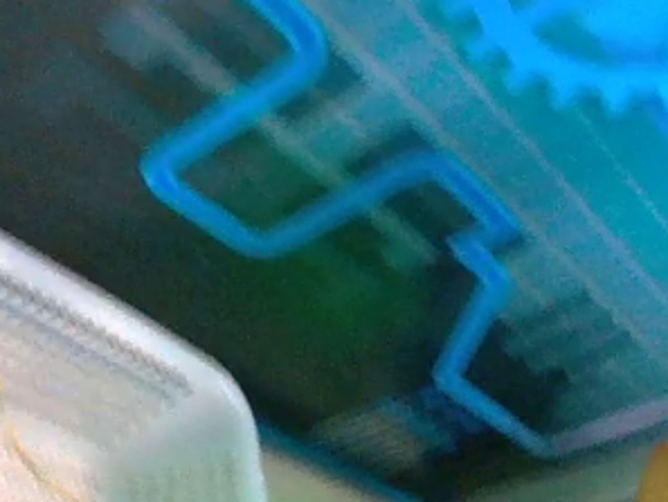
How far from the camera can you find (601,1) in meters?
0.49

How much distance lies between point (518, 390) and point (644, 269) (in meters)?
0.19

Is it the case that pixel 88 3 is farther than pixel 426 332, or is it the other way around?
pixel 426 332

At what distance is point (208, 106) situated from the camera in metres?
0.49

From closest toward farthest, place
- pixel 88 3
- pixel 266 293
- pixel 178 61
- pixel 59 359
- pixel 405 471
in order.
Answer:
pixel 88 3 < pixel 178 61 < pixel 59 359 < pixel 266 293 < pixel 405 471

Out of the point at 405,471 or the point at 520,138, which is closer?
the point at 520,138

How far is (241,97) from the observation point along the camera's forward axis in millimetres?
493

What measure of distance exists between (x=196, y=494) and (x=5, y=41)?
308 mm

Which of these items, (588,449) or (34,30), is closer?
(34,30)

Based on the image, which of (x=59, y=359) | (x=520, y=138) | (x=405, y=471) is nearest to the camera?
(x=59, y=359)

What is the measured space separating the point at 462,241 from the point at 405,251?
0.131 ft

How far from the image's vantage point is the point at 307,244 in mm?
616

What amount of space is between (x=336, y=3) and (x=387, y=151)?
125 millimetres

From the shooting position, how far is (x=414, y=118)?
53.2 cm

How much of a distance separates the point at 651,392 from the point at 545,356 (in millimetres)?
148

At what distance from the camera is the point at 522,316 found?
0.74 metres

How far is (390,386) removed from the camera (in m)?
0.80

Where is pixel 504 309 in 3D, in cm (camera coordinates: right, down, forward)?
(13.1, 4.4, 72.6)

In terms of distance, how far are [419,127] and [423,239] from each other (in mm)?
115

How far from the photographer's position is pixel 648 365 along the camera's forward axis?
2.750 feet

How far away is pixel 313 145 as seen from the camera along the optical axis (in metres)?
0.54

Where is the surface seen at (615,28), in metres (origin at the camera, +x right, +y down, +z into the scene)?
(0.153, -0.124, 0.503)

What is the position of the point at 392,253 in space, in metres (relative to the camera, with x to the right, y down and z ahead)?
(0.039, 0.000, 0.640)
